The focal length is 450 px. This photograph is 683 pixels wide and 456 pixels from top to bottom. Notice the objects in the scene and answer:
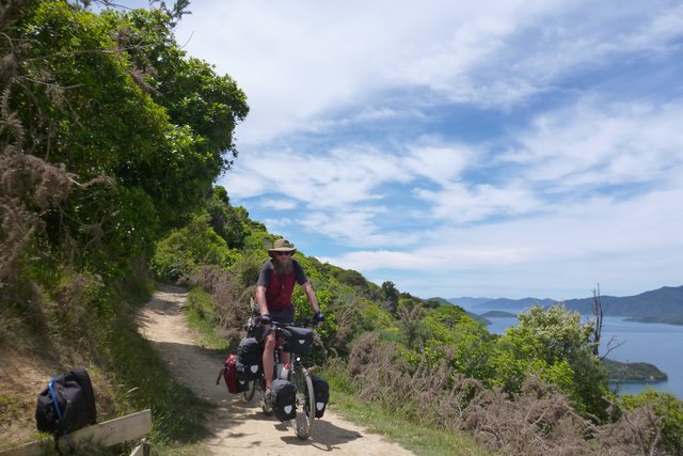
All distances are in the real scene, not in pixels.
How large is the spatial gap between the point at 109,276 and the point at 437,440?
18.4 feet

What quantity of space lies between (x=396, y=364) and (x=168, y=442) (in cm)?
664

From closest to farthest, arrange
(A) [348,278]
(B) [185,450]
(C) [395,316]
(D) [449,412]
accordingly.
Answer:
(B) [185,450] → (D) [449,412] → (C) [395,316] → (A) [348,278]

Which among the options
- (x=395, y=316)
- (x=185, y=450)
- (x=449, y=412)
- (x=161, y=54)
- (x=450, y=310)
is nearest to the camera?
(x=185, y=450)

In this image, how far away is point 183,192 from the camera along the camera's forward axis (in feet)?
33.3

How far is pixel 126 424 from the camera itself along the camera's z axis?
14.6 feet

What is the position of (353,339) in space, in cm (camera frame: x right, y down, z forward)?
(35, 315, 1270)

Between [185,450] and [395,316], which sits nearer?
[185,450]

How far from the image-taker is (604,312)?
1331 inches

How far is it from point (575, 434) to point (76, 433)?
9.74 metres

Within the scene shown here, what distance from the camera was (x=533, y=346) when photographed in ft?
74.4

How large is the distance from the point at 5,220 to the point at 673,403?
25.4 m

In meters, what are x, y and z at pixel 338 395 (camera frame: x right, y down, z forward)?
(-0.05, 3.29, 8.80)

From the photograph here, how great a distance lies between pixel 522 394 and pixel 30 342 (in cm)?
1152

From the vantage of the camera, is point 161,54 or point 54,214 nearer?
point 54,214

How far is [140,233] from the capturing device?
7277 mm

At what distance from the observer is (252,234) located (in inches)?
1956

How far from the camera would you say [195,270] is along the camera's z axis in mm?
29438

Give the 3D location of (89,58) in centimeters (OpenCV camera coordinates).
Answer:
(-398, -268, 707)

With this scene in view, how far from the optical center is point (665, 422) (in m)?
19.9

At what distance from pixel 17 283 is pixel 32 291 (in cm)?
18

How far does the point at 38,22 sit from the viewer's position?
6.75 meters

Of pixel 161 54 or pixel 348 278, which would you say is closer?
pixel 161 54
